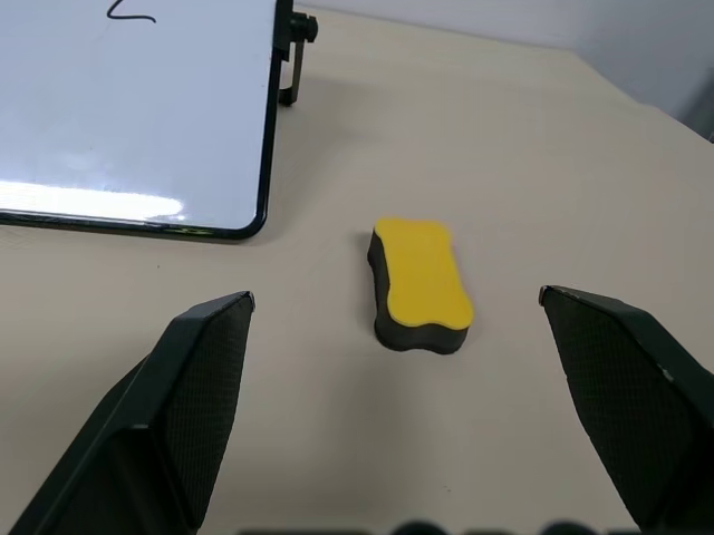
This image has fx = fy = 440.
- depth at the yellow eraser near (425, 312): 17.5 cm
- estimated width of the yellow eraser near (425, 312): 3.7 cm
